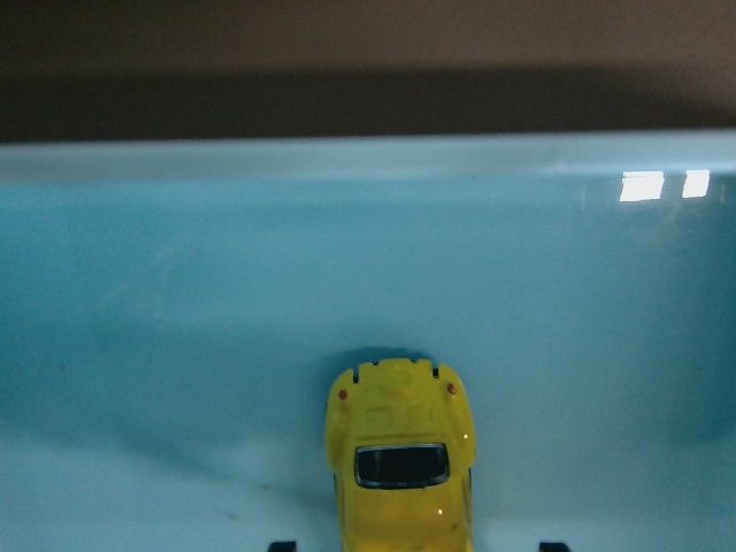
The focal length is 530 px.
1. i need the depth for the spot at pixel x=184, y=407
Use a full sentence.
In camera coordinates, the spot at pixel x=184, y=407 has a depth of 18.1 cm.
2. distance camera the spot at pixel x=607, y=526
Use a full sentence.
The camera is separated from the spot at pixel x=607, y=526 by 19.4 cm.
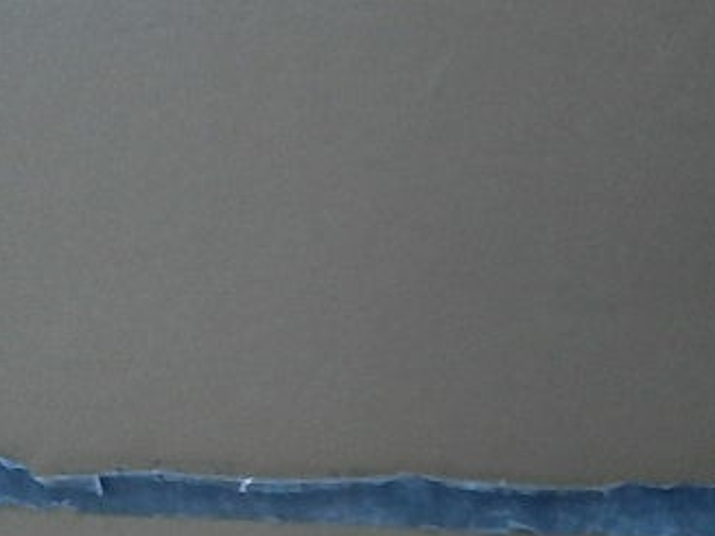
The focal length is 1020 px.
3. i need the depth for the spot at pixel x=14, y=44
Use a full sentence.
In camera coordinates, the spot at pixel x=14, y=44 has a depth of 18.8 cm.
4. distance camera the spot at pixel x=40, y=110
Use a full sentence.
The camera is separated from the spot at pixel x=40, y=110 by 18.6 cm.
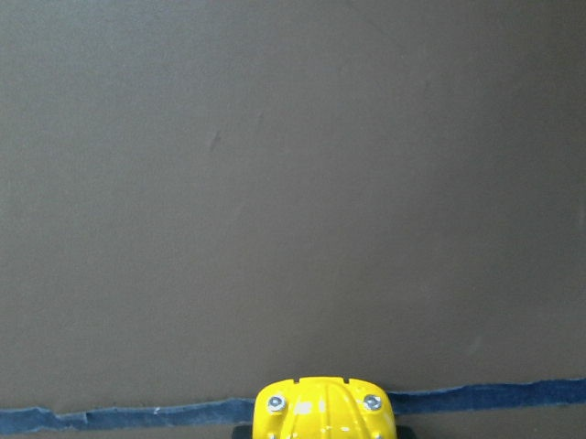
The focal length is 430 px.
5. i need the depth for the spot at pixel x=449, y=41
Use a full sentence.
In camera coordinates, the spot at pixel x=449, y=41 has a depth of 18.5 cm.
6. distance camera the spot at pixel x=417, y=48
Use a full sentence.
The camera is separated from the spot at pixel x=417, y=48 by 18.4 cm.
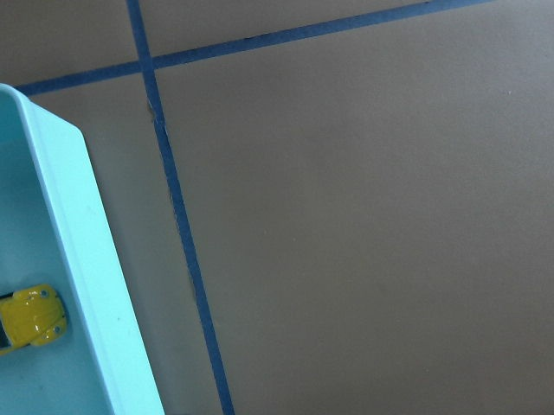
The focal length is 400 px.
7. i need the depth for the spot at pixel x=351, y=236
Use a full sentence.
In camera coordinates, the spot at pixel x=351, y=236 has a depth of 36.4 cm.
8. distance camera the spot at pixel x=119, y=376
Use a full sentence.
The camera is separated from the spot at pixel x=119, y=376 by 29.0 cm.
